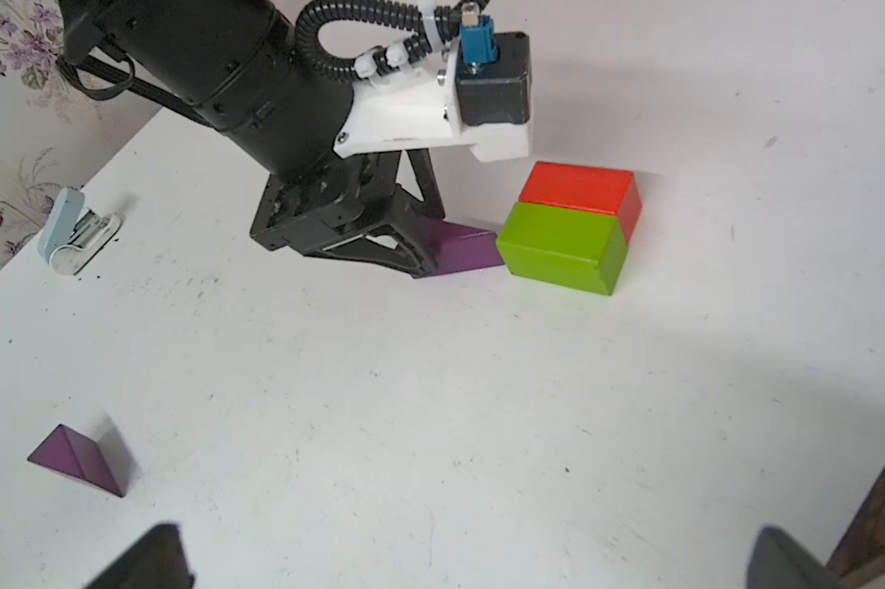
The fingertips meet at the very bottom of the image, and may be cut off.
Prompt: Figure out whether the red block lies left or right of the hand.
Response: right

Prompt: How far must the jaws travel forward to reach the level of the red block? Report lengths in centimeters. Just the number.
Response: 23.6

